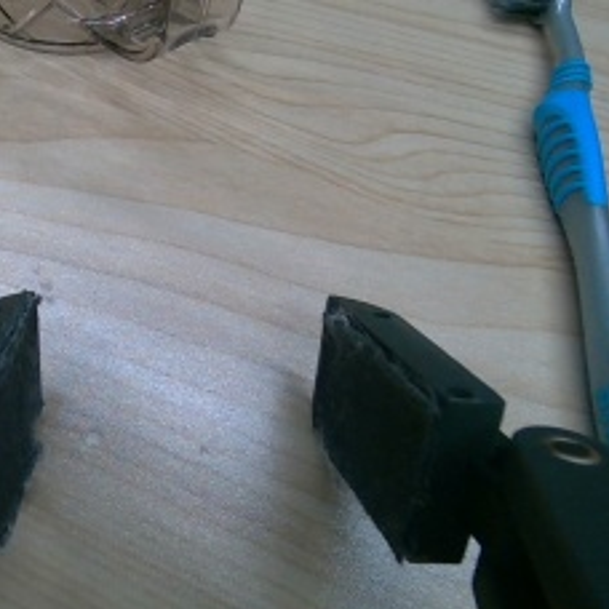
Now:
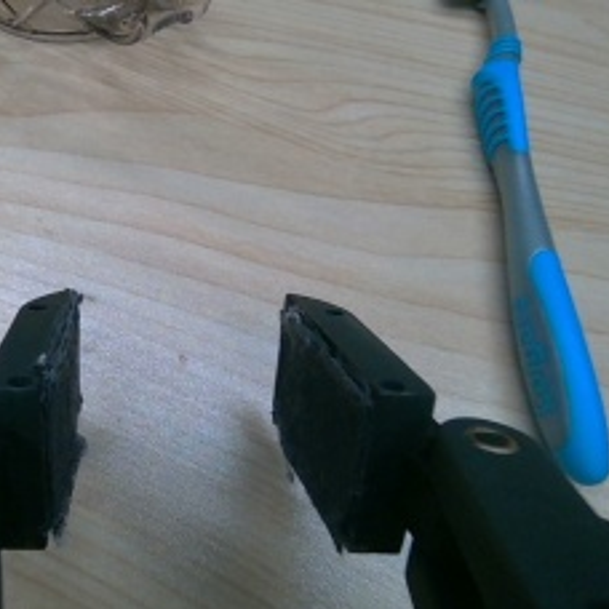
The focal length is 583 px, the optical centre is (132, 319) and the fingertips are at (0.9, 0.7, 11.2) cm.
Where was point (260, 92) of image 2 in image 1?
[291, 119]
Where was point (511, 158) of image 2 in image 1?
[587, 212]
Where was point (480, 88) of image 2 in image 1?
[546, 122]
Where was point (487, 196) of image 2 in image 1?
[555, 252]
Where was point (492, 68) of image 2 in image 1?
[560, 99]
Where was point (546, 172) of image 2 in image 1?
out of view
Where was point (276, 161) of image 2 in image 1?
[310, 204]
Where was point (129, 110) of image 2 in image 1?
[141, 137]
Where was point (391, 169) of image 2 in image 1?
[442, 217]
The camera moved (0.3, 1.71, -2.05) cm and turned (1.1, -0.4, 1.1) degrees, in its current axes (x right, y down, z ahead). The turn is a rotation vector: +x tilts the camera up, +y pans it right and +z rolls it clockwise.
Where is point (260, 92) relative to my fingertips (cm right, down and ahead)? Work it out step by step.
In image 1: (291, 119)
Lens distortion: small
With the camera's turn undone = (291, 119) rotated by (-1.1, 0.4, -1.1) degrees = (291, 128)
Shift in y = 128 - 92 = 36 px
Pixels from centre = 128 - 319 = -191 px
Depth = (focal length × move down - pixels from centre × move ahead) / shift = (583 × 1.71 - (-191) × (-2.05)) / 36 = (996.93 - 391.55) / 36 = 605.38 / 36 = 16.8 cm
Right of the camera = (x - centre x) × depth / focal length = (260 - 132) × 16.8 / 583 = 3.7 cm
Down from the camera = (y - centre y) × depth / focal length = (92 - 319) × 16.8 / 583 = -6.5 cm
Offset = (right, down, depth) - fingertips = (3.7, -6.5, 16.8) - (0.9, 0.7, 11.2) = (2.8, -7.2, 5.6) cm
Would closing now pinch that exact spot? no
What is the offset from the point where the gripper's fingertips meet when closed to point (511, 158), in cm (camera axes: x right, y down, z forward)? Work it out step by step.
In image 1: (587, 212)
Lens distortion: small
With the camera's turn undone = (587, 212) rotated by (-1.1, 0.4, -1.1) degrees = (590, 214)
Shift in x = 590 - 511 = 79 px
Pixels from centre = 590 - 132 = 458 px
Depth = (focal length × move right - pixels from centre × move ahead) / shift = (583 × 0.3 - 458 × (-2.05)) / 79 = (174.9 - (-938.9)) / 79 = 1113.8 / 79 = 14.1 cm
Right of the camera = (x - centre x) × depth / focal length = (511 - 132) × 14.1 / 583 = 9.2 cm
Down from the camera = (y - centre y) × depth / focal length = (158 - 319) × 14.1 / 583 = -3.9 cm
Offset = (right, down, depth) - fingertips = (9.2, -3.9, 14.1) - (0.9, 0.7, 11.2) = (8.3, -4.6, 2.9) cm
Would closing now pinch that exact spot? no
